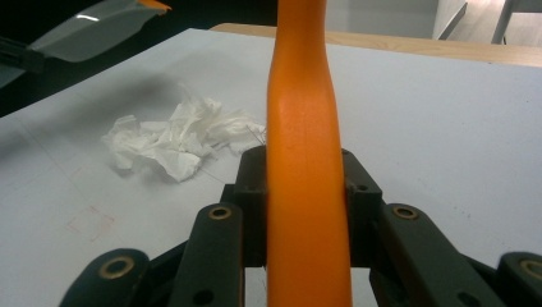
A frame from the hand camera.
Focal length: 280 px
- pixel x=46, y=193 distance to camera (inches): 11.6
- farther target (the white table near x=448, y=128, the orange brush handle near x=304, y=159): white table
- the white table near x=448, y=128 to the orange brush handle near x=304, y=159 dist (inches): 9.8
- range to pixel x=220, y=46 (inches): 20.7
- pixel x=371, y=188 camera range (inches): 3.0
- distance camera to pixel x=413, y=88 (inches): 12.7
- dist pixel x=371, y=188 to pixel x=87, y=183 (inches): 12.4
